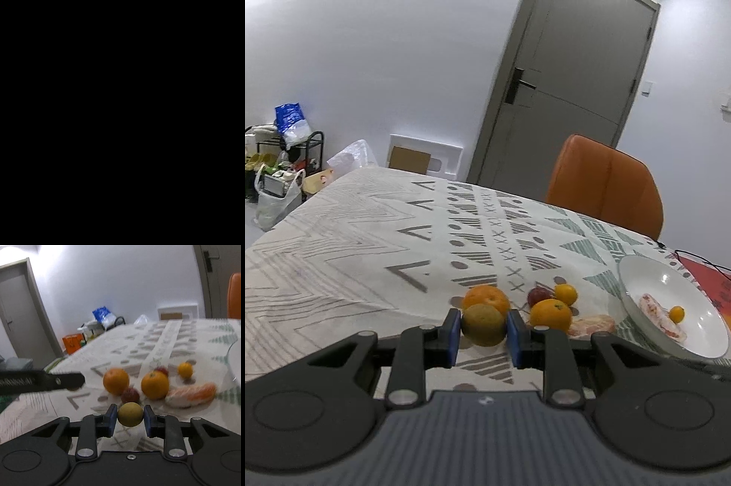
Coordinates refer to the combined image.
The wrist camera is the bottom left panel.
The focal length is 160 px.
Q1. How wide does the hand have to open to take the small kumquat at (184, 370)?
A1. 24 mm

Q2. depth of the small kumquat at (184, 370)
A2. 224 mm

